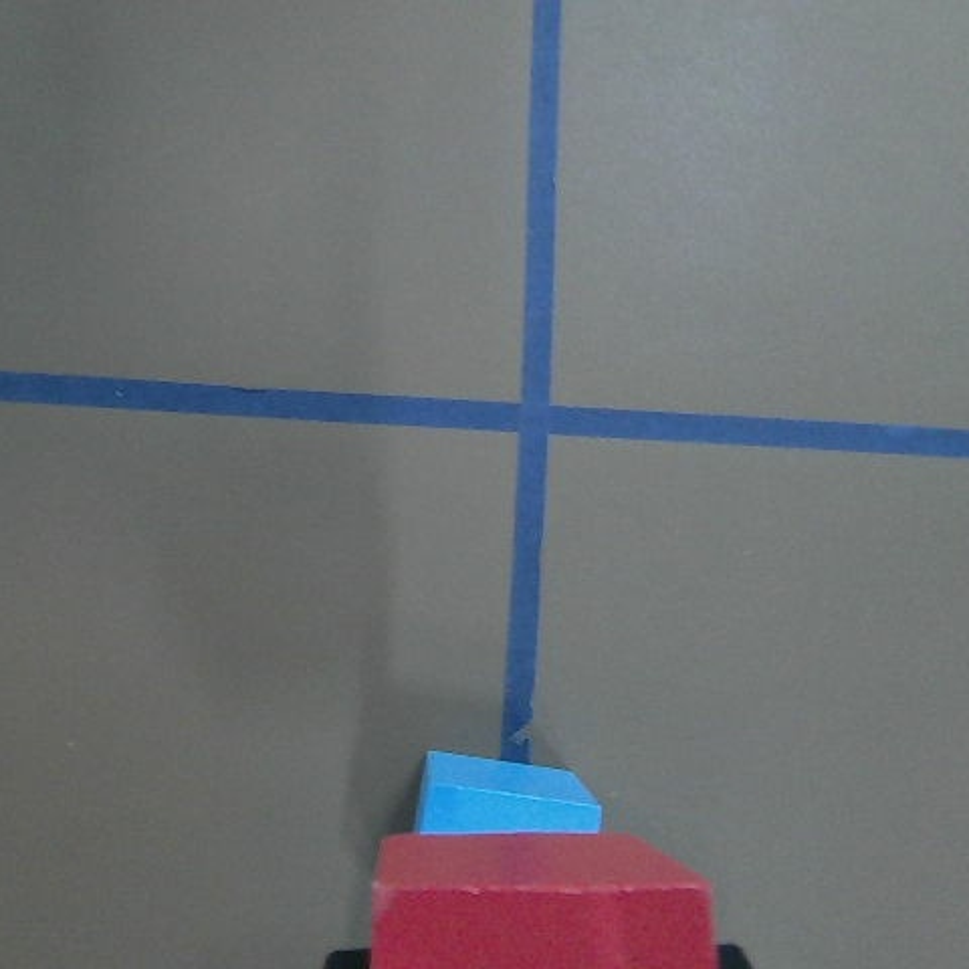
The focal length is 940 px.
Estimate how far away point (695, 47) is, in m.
0.317
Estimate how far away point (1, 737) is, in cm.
28.2
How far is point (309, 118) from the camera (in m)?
0.308
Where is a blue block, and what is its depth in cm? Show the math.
Position in the image: (471, 796)
Opposite edges: (420, 792), (588, 792)
Size in pixels = 588 − 420 = 168 px
Physical size ≈ 4.9 cm
Distance = focal length × physical size ÷ size in pixels = 940 × 4.9 ÷ 168 = 27.4 cm
